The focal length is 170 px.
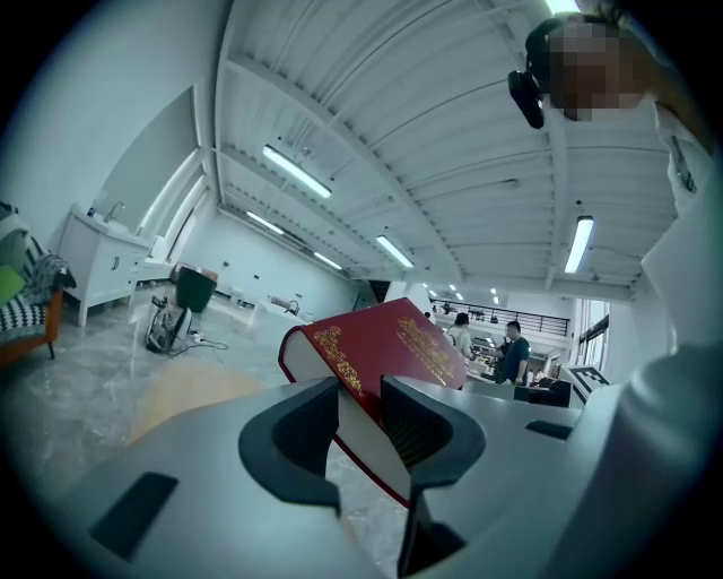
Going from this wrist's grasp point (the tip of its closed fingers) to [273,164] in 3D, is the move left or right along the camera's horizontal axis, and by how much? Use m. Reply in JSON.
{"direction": "left", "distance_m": 1.606}

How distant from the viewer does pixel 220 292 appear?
4367 mm

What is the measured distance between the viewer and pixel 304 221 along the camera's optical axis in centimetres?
436.7

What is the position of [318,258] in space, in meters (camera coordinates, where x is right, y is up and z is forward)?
(-1.454, 1.111, 5.769)

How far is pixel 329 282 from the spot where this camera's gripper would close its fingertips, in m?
5.763

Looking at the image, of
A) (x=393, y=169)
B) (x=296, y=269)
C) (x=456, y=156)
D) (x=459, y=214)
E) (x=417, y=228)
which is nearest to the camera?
(x=456, y=156)

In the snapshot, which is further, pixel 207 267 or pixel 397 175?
pixel 207 267

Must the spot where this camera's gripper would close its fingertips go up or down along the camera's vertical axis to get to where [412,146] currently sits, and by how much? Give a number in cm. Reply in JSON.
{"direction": "up", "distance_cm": 170.7}

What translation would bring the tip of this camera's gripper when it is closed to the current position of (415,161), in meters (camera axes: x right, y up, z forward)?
(0.671, 1.644, 1.640)

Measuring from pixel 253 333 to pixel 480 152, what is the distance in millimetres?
4116

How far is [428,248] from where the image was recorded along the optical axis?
3.482 m

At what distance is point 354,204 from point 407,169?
135.1cm

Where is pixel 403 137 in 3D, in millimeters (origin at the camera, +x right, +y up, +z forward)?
(492, 1715, 1499)

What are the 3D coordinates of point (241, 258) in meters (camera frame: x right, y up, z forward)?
(-3.679, 0.993, 4.628)

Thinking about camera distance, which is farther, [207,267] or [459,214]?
[207,267]

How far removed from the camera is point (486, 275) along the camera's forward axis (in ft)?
11.211

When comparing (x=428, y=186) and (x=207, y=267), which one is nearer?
(x=428, y=186)

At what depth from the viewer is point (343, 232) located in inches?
154.72

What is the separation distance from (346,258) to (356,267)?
0.451 m

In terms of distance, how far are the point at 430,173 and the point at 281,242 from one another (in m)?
4.737

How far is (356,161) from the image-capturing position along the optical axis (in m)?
2.060

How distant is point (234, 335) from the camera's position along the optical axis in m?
2.291

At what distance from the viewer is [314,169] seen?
7.941 ft

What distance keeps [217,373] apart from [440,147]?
2640 mm

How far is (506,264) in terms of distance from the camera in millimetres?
2706

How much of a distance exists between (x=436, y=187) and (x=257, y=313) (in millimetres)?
3752

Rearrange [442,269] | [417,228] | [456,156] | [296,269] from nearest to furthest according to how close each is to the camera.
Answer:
[456,156] < [417,228] < [442,269] < [296,269]
